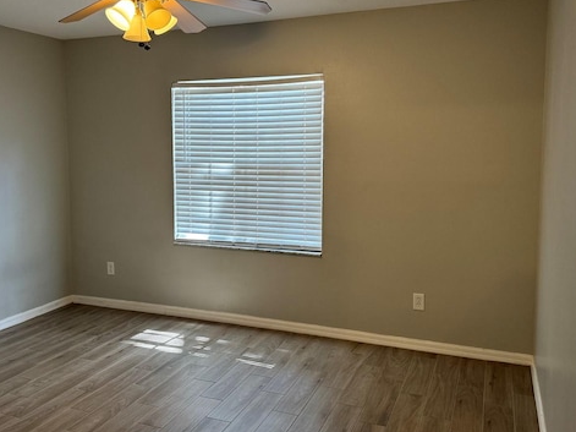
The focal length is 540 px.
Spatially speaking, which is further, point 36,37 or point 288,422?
point 36,37

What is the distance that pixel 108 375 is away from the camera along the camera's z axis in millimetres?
3549

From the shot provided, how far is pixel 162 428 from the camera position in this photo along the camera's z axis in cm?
290

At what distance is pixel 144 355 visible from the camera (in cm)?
388

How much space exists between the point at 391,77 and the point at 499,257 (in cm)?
146

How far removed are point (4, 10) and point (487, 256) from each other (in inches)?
151

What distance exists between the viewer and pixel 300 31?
4.04 metres

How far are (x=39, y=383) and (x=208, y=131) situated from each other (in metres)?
2.28

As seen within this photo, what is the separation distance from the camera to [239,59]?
4.26 metres

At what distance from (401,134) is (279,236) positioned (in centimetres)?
127

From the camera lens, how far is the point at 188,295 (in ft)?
15.5

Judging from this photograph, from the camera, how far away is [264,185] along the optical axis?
438 cm

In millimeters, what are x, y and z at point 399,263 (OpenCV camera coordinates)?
(814, 347, 4020)

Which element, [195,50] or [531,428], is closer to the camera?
[531,428]

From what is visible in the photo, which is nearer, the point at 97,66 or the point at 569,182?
the point at 569,182

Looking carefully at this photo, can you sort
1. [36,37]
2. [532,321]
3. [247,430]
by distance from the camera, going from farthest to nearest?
[36,37]
[532,321]
[247,430]

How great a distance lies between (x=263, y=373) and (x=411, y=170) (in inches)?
68.9

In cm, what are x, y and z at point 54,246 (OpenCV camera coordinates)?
(-218, 28, 492)

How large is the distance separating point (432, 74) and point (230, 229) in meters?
2.02

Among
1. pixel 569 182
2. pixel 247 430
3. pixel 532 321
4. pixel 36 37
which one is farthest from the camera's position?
pixel 36 37

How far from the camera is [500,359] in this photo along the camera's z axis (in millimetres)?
3852

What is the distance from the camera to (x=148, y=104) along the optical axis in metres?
4.62

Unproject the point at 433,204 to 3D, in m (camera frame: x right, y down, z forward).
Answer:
(1.03, -0.08, 3.88)
